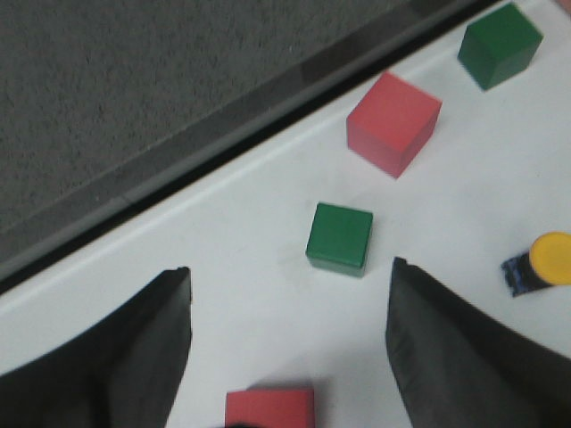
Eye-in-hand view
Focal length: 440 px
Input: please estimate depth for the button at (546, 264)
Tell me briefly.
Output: Seen from the camera, the button at (546, 264) lies at a depth of 0.315 m.
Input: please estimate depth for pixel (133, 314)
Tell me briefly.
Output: Seen from the camera, pixel (133, 314) lies at a depth of 0.090 m.
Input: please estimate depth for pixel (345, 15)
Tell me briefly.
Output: Seen from the camera, pixel (345, 15) lies at a depth of 0.394 m.
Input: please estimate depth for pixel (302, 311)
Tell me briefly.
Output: Seen from the camera, pixel (302, 311) lies at a depth of 0.405 m.
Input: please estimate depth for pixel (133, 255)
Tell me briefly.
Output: Seen from the camera, pixel (133, 255) lies at a depth of 0.456 m.
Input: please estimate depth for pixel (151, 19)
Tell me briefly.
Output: Seen from the camera, pixel (151, 19) lies at a depth of 0.437 m.
